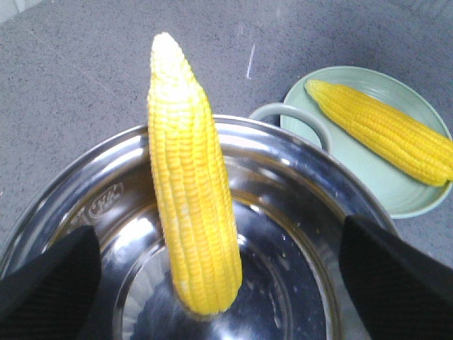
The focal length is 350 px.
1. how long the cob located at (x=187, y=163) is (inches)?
Somewhere around 7.2 inches.
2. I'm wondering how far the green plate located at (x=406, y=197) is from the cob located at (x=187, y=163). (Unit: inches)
I'd say 11.1 inches.
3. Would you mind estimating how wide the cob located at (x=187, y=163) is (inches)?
Around 1.8 inches across.
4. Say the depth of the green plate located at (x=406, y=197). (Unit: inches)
I'd estimate 14.9 inches.
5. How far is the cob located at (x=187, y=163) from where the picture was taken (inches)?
About 8.2 inches from the camera.
